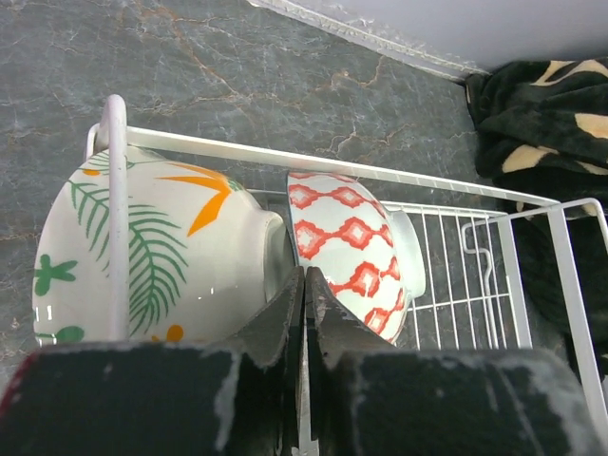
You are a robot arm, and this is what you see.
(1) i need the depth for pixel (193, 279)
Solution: ~0.114 metres.
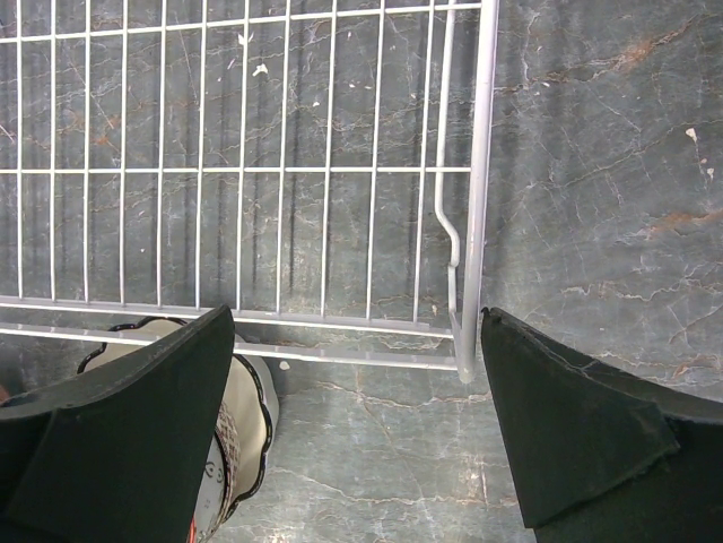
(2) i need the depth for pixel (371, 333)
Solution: ~0.295 metres.
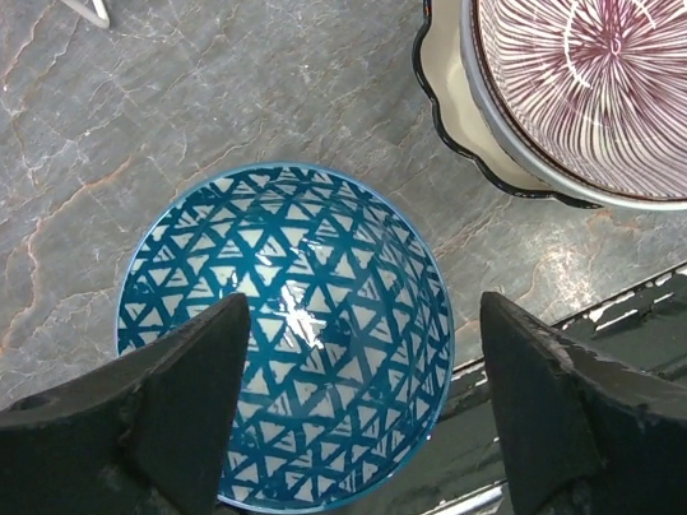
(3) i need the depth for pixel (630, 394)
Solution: ~0.075 metres.
